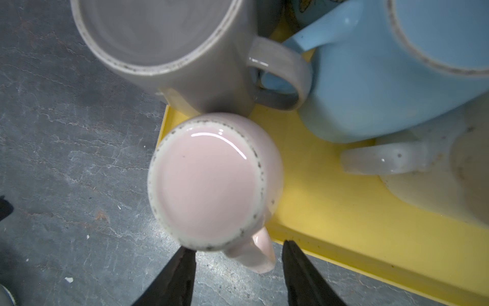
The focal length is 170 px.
- the white ceramic mug located at (216, 171) L-R distance from jaws: 0.3 inches to the left
- in-plane offset from the gripper axis to the light blue mug located at (399, 62): 2.5 inches to the right, 3.4 inches up
- fingertips to the light blue mug located at (399, 62) along approach axis: 0.4 inches
- fingers-to-white ceramic mug located at (216, 171) vertical offset, tool frame: 1.9 inches up
